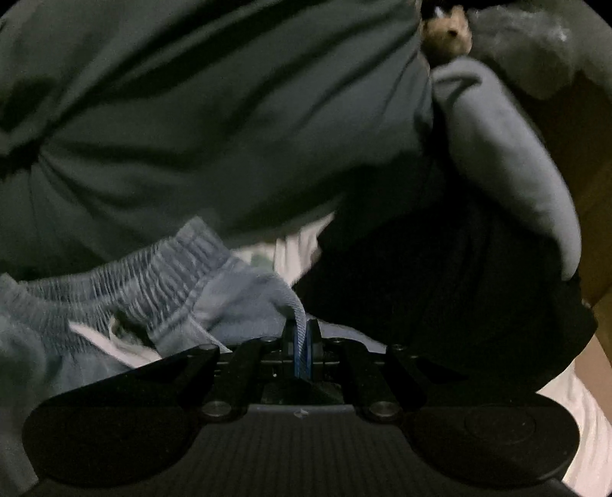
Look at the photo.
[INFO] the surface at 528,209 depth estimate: 17.5 cm.
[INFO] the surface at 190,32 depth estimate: 14.7 cm.
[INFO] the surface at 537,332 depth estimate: 16.2 cm.
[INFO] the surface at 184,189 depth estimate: 22.5 cm.
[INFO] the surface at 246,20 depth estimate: 15.5 cm.
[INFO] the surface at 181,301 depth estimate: 14.4 cm.
